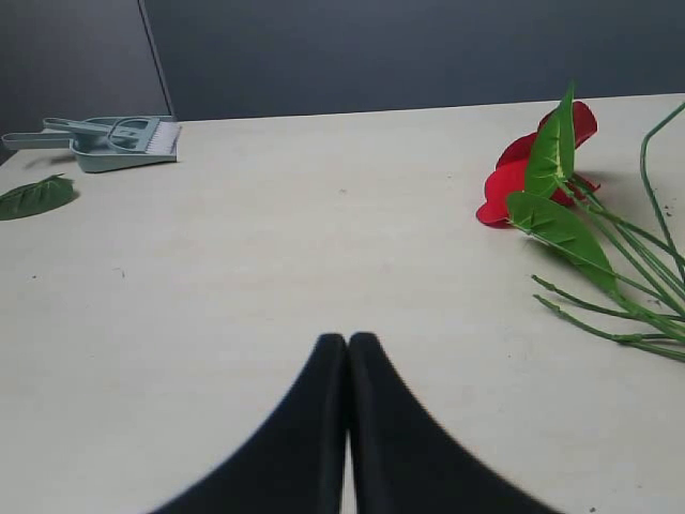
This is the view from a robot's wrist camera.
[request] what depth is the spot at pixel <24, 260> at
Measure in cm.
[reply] 43.4
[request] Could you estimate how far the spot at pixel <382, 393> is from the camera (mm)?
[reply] 88
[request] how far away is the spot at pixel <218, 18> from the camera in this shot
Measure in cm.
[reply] 76.8
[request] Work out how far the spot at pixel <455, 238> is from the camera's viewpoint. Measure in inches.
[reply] 16.9
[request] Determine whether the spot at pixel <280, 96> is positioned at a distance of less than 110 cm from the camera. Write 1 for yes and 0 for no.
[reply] 1
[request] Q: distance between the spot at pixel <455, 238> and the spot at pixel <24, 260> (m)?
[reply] 0.353
